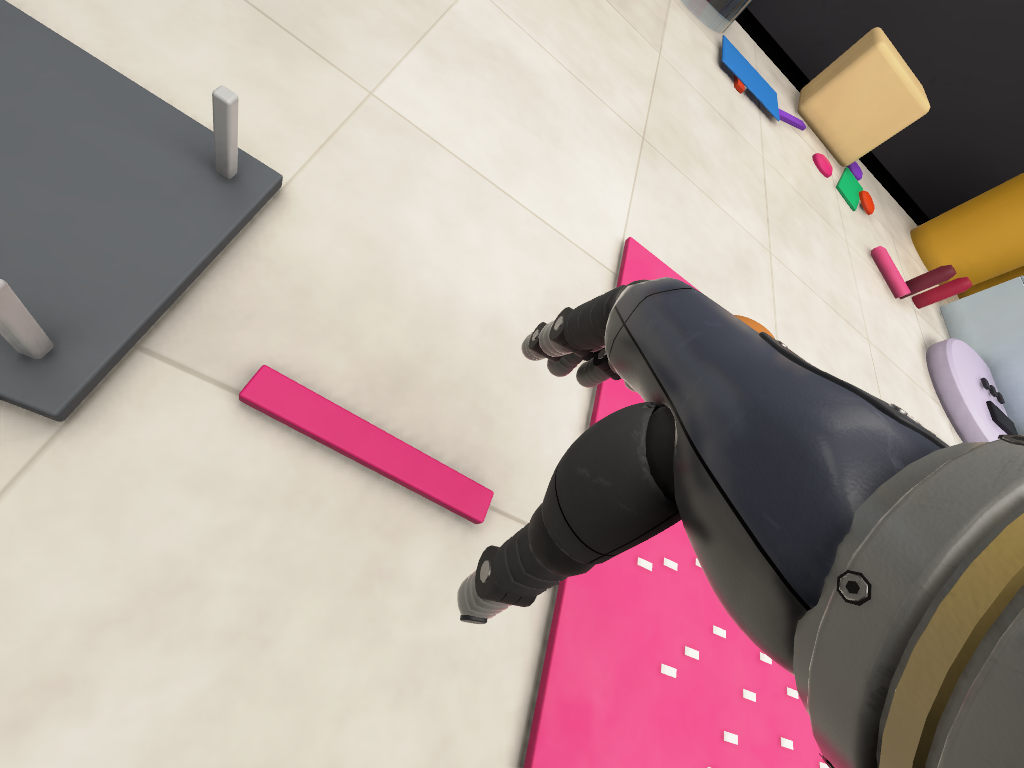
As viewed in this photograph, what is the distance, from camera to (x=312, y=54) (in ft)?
1.240

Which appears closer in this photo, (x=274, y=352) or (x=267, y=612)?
(x=267, y=612)

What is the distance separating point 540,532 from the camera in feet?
0.402

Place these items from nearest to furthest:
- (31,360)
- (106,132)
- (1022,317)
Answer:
(31,360)
(106,132)
(1022,317)

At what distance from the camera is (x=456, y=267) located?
0.378 m

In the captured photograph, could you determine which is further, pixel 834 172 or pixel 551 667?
pixel 834 172

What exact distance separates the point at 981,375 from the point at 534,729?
1.329 m

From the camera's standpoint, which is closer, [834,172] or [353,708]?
[353,708]

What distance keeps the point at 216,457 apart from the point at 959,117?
2155 mm

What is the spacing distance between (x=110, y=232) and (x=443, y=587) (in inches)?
11.02

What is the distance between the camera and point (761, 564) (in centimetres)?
6.7

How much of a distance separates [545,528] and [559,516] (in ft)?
0.036

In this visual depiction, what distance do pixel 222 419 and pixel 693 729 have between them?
1.273 ft

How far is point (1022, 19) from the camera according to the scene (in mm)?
1191

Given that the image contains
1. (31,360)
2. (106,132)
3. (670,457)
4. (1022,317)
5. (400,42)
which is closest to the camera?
(670,457)

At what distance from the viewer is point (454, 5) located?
51.6 centimetres

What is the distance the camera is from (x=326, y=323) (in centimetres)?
30.0

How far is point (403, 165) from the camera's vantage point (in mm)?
387

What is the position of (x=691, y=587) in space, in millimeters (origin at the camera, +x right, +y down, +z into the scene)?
(153, 173, 372)

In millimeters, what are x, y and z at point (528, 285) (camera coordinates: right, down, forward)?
(16, -94, 415)

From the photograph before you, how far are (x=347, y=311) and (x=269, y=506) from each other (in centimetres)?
13.8

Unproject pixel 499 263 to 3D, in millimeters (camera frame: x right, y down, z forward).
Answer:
(-12, -112, 406)

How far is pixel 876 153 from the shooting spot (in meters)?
1.532
